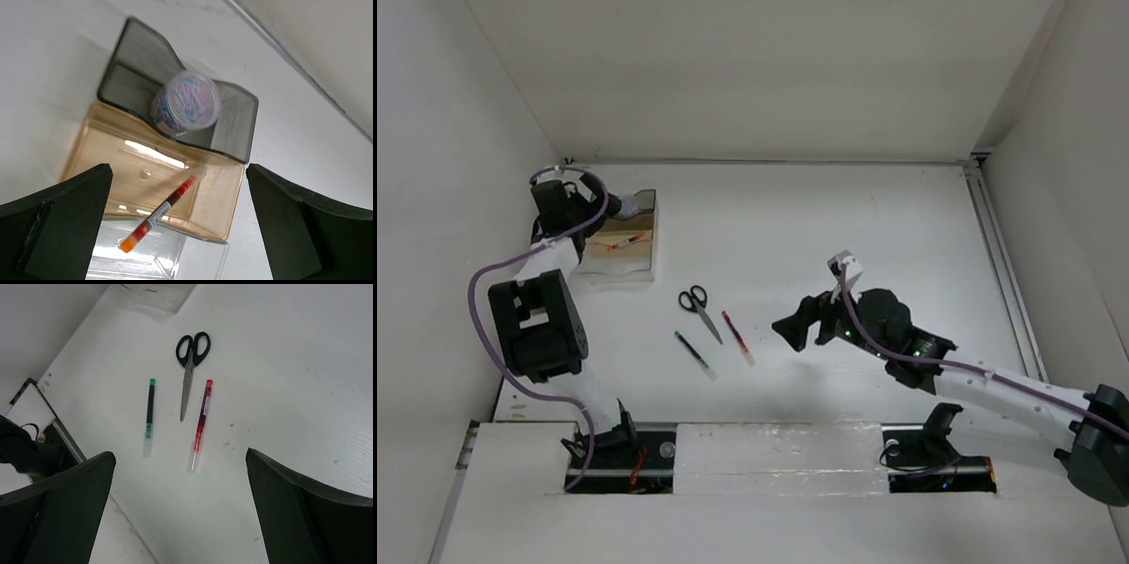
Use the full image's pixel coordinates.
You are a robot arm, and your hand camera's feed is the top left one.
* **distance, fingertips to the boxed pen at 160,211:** 65 mm
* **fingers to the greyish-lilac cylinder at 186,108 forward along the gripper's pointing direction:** 87 mm
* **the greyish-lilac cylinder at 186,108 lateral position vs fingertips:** 5 mm right
